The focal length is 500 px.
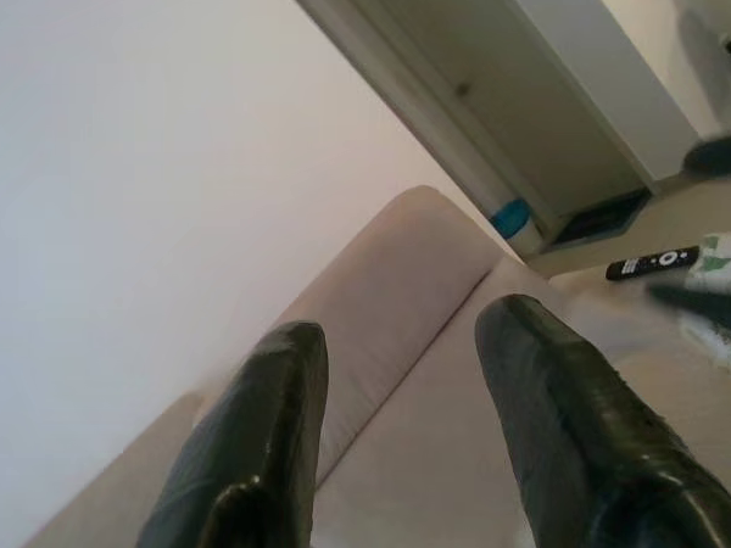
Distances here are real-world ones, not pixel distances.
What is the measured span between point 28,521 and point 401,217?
2.781 feet

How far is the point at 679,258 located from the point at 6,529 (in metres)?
1.215

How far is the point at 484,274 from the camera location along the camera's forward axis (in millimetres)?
852

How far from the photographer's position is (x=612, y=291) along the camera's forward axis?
86.0cm

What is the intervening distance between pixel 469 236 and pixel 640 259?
289mm

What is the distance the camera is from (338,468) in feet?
2.253

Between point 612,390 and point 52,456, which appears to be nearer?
point 612,390

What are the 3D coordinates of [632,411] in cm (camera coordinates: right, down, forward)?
(3.4, 1.7, 6.1)

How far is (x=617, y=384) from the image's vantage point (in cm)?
6.6

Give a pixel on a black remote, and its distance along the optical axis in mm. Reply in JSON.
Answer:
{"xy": [653, 263], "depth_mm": 803}

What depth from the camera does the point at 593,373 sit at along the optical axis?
6.8 centimetres

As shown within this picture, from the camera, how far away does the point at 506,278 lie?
2.781 ft

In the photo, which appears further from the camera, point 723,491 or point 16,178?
point 16,178

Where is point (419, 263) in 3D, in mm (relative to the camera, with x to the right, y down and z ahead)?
(92, -18, 837)

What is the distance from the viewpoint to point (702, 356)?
70.3cm

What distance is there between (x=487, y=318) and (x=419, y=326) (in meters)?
0.713

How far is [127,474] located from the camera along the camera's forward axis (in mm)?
827
